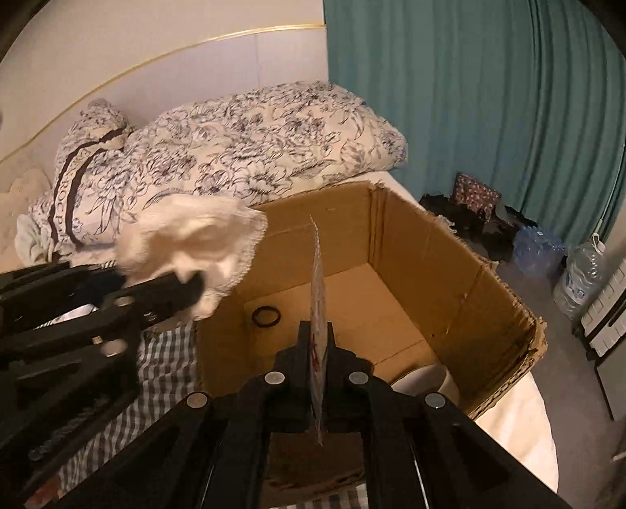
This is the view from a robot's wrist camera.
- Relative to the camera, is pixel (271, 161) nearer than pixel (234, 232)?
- No
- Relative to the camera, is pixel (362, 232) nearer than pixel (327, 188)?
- No
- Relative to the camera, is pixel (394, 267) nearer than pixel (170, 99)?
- Yes
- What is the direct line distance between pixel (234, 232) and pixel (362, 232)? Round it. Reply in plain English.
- About 27 cm.
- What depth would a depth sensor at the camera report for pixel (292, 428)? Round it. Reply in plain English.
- Roughly 7 cm.
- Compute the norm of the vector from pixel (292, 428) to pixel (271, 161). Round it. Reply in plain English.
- Roughly 57 cm.
